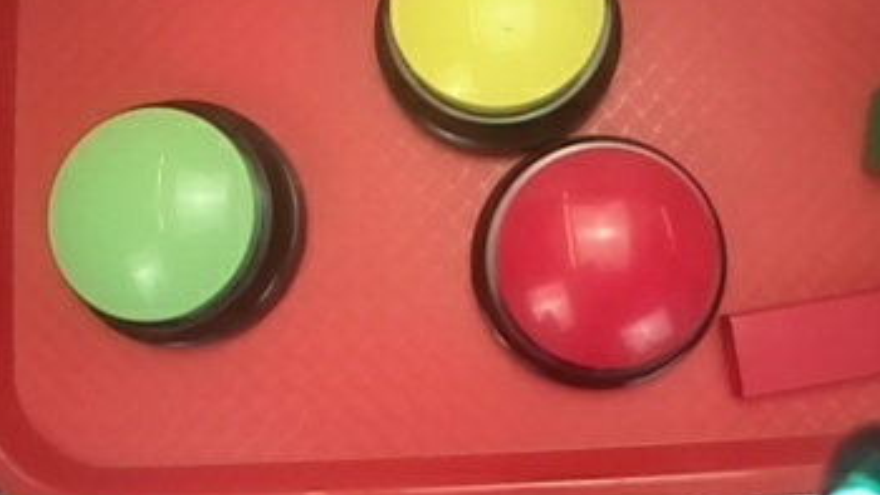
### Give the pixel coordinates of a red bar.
column 866, row 332

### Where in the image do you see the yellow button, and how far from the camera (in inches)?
column 499, row 18, 10.3 inches

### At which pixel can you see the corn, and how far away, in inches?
No corn in this image.

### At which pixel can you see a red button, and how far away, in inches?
column 599, row 255, 10.5 inches

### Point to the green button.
column 159, row 217

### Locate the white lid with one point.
Not in frame.

